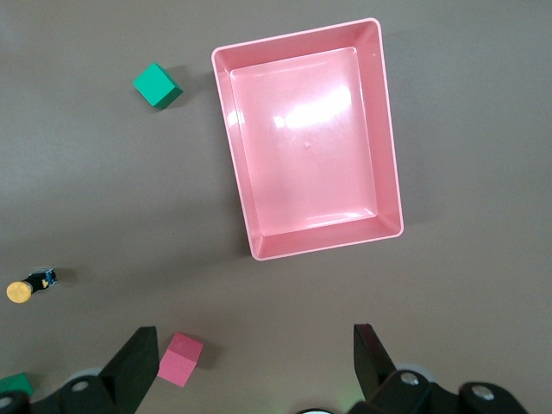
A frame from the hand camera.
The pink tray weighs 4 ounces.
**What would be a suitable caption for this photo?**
A robot gripper hovers above a grey surface with a pink tray and a few small coloured objects.

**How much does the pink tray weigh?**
4 ounces

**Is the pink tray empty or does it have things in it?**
The pink tray is empty.

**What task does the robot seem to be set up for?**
Sorting or picking up small objects

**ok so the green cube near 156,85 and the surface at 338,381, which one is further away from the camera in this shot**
the surface at 338,381

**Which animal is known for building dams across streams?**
The beaver

